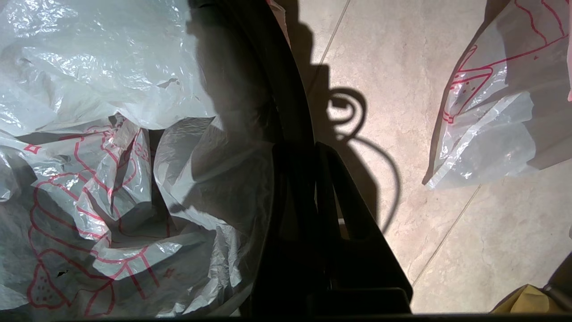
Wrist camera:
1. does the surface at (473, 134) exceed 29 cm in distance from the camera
Yes.
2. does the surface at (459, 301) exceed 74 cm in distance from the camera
No.
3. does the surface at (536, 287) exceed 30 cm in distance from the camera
Yes.
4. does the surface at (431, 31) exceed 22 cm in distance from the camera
Yes.
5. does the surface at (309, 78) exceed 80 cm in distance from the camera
No.
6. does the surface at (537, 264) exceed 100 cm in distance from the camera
No.
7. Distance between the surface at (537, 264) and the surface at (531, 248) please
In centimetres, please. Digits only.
3.8
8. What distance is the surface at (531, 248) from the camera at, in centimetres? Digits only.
47.6
